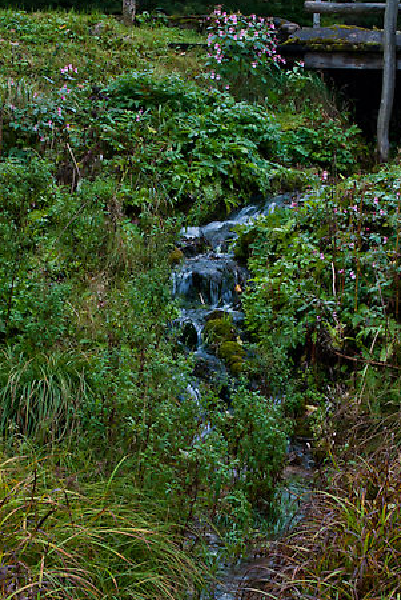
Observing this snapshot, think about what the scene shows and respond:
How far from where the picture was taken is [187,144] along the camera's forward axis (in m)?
9.82

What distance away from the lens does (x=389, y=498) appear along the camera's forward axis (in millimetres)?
4278

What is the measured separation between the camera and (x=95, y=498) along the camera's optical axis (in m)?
4.44

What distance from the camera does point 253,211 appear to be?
9.32 m

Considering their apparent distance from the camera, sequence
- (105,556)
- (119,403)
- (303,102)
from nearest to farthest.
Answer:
1. (105,556)
2. (119,403)
3. (303,102)

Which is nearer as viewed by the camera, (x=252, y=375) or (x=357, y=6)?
(x=252, y=375)

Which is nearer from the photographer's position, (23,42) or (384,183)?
(384,183)

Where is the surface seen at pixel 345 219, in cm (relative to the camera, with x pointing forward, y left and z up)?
(756, -117, 65)

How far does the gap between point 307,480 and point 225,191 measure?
4227 millimetres

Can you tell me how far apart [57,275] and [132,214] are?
6.23ft

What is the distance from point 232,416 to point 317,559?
57.7 inches

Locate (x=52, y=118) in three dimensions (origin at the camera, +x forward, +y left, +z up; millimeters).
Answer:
(9259, 1471, 1807)

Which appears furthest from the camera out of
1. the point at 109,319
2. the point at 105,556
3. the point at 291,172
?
the point at 291,172

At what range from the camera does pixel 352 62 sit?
37.9ft

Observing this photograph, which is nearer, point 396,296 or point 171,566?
point 171,566

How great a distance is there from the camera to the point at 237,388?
20.0ft

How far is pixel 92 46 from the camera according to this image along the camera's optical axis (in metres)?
12.0

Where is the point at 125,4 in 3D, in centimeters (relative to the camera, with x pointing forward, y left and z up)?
(1418, 113, 448)

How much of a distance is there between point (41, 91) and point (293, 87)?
3377 mm

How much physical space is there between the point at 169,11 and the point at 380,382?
63.6 ft

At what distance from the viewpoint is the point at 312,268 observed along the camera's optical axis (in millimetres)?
7479

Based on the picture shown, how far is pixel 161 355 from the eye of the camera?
515 centimetres

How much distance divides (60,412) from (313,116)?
6766mm
